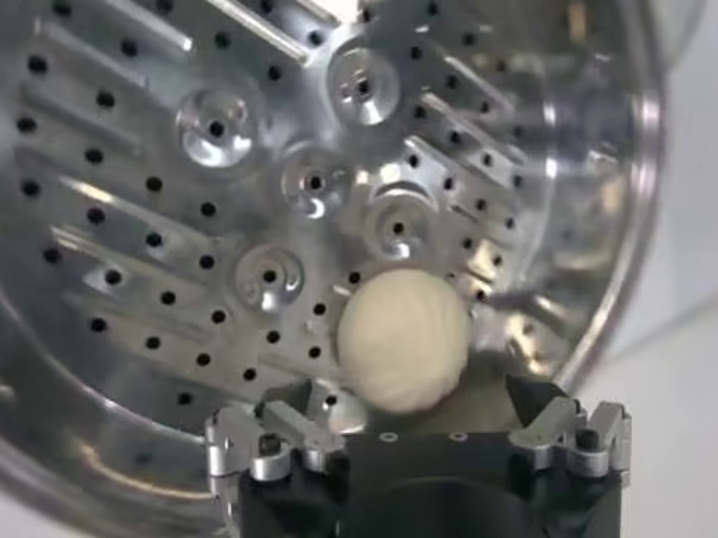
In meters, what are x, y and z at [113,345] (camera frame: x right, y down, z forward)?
(-0.113, 0.036, 0.228)

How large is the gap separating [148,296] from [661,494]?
436 mm

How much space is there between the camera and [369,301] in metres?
0.237

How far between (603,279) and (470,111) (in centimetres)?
11.2

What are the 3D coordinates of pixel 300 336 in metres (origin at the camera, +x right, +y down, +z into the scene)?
(-0.030, 0.036, 0.254)

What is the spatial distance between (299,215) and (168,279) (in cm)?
6.7

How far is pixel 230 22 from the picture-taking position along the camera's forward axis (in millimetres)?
210

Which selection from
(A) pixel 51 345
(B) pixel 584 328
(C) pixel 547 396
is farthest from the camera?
(B) pixel 584 328

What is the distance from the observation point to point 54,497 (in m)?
0.164

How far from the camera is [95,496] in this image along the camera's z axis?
174 millimetres

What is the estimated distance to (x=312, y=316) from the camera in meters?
0.253

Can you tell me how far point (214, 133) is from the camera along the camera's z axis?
0.720 ft

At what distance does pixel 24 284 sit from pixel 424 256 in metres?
0.185

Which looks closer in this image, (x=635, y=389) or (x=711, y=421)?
(x=711, y=421)

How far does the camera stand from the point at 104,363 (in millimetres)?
227

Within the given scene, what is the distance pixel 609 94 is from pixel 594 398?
0.386m

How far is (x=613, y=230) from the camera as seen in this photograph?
0.236 meters

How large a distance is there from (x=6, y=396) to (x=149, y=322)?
63mm

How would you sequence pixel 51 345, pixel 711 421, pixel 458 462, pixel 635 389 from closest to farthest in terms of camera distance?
pixel 458 462 → pixel 51 345 → pixel 711 421 → pixel 635 389

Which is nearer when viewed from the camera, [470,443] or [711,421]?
[470,443]

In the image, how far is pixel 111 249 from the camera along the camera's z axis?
21.9 cm

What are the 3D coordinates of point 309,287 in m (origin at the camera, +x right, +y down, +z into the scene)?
(-0.025, 0.009, 0.248)
